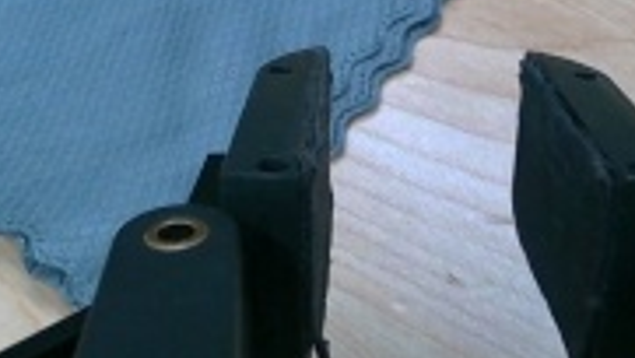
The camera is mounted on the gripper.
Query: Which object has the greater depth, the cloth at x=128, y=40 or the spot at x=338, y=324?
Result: The cloth at x=128, y=40
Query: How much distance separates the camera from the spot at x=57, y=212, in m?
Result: ~0.163 meters
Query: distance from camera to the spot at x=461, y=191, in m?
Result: ~0.156 meters
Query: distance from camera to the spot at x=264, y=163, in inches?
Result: ~3.1 inches
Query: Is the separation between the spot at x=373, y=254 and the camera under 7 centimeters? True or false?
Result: False
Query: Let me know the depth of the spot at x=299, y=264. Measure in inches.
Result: ~3.1 inches
